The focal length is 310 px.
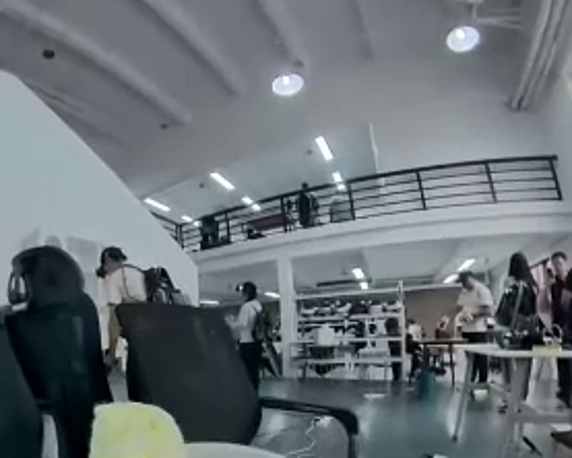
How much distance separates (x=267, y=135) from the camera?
654.1cm

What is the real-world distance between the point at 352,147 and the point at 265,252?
9.125ft

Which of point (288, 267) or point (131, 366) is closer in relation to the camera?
point (131, 366)

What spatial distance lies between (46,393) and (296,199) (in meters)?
6.180

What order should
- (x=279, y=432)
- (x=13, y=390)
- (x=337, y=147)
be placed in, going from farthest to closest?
(x=337, y=147)
(x=279, y=432)
(x=13, y=390)

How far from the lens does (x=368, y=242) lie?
231.71 inches

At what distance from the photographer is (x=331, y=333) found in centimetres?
523.1

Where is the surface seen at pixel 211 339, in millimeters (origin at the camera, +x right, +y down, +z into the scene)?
(-222, 342, 933)

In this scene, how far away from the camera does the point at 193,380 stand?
73.3 cm

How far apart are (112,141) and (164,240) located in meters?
3.774

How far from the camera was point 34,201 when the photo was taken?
218.6 cm

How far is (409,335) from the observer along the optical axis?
5.513 meters

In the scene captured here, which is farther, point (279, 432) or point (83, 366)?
point (279, 432)

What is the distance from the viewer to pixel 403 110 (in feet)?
20.828

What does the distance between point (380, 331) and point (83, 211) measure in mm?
5069

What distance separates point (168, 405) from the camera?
59.9 centimetres

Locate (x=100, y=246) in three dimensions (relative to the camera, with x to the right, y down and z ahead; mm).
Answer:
(-1843, 76, 2854)

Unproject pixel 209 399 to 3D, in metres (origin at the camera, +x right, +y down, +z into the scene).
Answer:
(-0.184, 0.451, 0.742)

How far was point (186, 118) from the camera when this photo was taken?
6552 millimetres

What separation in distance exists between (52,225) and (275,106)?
5123mm

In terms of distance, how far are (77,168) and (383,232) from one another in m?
4.860

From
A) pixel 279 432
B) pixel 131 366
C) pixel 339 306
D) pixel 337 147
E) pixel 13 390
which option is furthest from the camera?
pixel 337 147

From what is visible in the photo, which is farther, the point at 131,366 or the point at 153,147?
the point at 153,147
